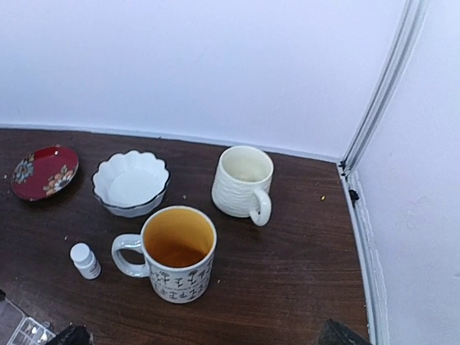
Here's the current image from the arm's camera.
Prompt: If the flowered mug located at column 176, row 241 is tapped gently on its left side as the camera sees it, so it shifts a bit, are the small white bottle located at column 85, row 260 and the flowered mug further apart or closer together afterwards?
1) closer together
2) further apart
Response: 2

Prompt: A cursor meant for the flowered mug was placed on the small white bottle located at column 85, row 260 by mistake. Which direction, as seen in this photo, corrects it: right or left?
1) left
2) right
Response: 2

